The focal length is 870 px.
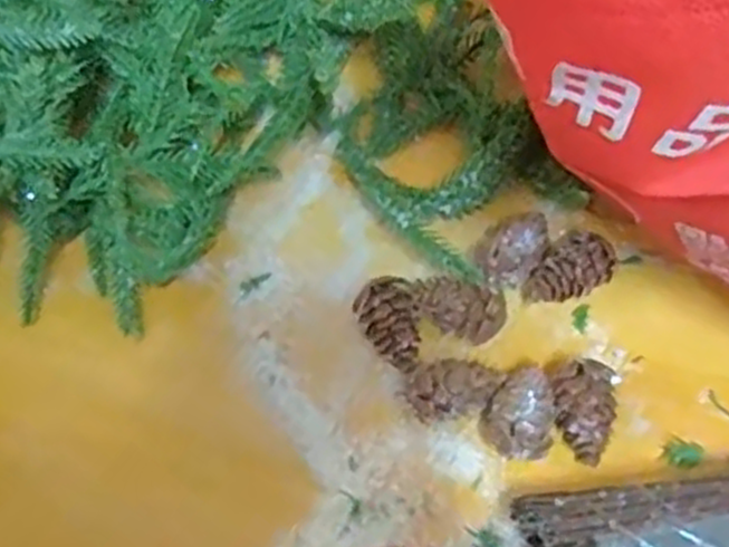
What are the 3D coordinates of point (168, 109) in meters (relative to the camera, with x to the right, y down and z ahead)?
(-0.076, -0.064, 0.339)

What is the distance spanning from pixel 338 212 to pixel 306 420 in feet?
0.303

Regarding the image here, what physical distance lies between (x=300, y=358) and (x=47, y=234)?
0.113 m

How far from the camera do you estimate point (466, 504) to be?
304 mm

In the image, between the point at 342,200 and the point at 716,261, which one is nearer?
the point at 716,261

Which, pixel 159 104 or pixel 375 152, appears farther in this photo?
pixel 375 152

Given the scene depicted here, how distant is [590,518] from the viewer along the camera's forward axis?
0.907ft

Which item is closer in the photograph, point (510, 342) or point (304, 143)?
point (510, 342)

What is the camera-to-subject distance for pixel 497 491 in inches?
12.03

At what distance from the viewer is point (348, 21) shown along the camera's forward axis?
0.370m

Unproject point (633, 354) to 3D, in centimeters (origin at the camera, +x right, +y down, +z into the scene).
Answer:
(10.1, 3.1, 33.0)

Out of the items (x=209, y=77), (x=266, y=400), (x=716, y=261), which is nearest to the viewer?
(x=716, y=261)

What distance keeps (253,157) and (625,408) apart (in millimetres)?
169

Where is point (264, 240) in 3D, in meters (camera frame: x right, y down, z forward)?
(-0.041, -0.014, 0.360)

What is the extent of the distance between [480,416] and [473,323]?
3.4 centimetres

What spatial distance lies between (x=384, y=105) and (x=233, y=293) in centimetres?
10.7

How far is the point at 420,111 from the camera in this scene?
38.0 cm

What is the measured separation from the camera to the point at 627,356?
0.330 metres

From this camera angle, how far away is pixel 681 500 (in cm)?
27.8

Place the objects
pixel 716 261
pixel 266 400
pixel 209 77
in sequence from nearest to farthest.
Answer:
pixel 716 261, pixel 266 400, pixel 209 77

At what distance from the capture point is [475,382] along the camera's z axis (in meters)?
0.308

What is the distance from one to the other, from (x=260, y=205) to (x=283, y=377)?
7.9 cm

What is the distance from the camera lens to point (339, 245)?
0.359 m
